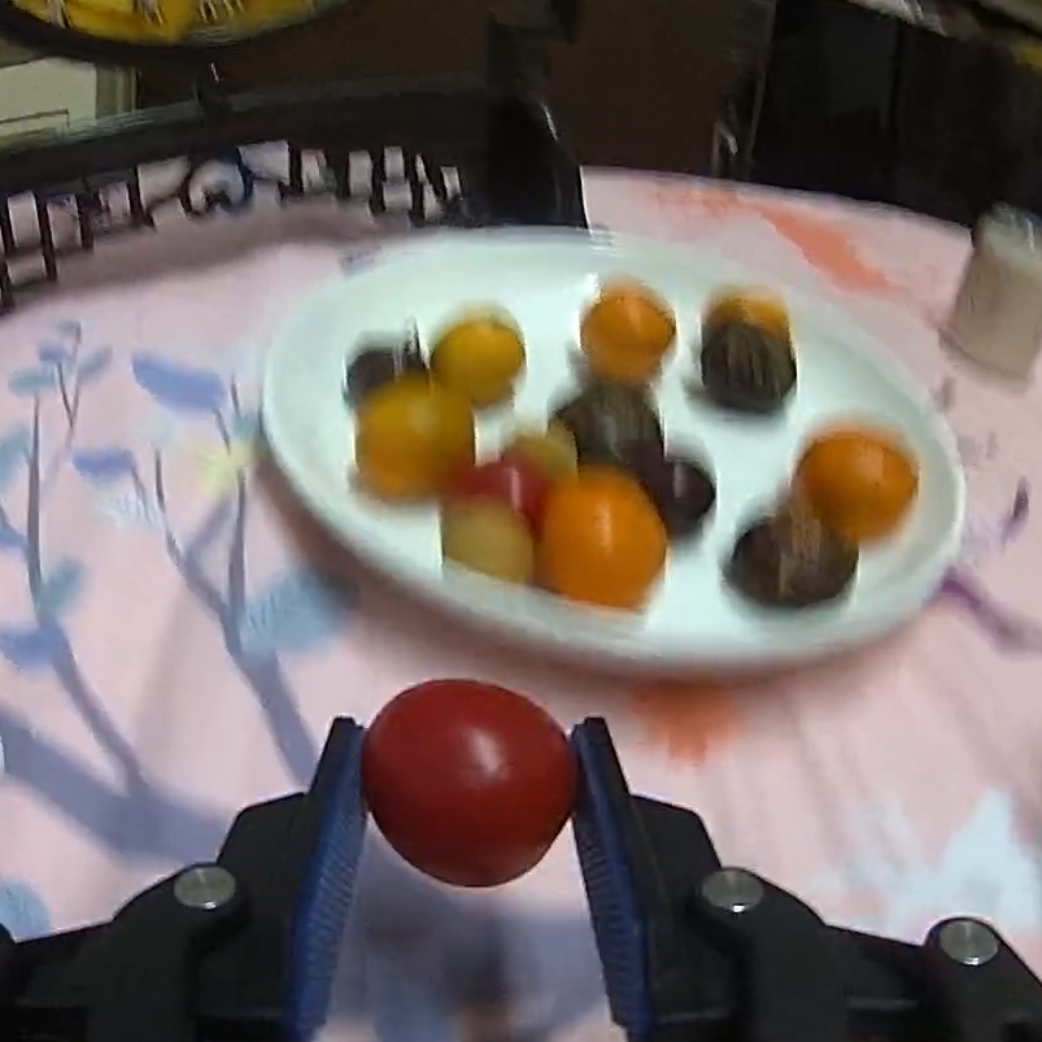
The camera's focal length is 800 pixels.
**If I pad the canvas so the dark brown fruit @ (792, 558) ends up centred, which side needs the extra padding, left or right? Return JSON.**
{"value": "right"}

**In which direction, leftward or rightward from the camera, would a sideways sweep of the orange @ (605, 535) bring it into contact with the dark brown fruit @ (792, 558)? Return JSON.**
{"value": "rightward"}

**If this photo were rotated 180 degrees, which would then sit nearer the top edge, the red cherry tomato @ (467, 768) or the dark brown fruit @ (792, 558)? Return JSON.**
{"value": "the red cherry tomato"}

